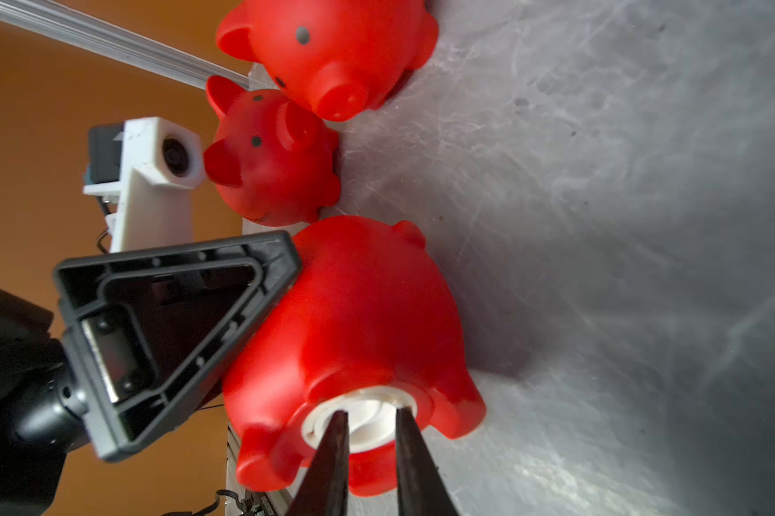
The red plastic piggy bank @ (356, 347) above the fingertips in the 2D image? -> Yes.
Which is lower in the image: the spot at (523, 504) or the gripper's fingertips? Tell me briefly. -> In the image, the spot at (523, 504) appears lower than the gripper's fingertips.
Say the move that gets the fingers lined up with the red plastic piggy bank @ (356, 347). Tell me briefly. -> Correction is 0.6cm left and 2.4cm up.
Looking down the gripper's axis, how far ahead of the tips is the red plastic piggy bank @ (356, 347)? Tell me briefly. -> The red plastic piggy bank @ (356, 347): 0.8cm.
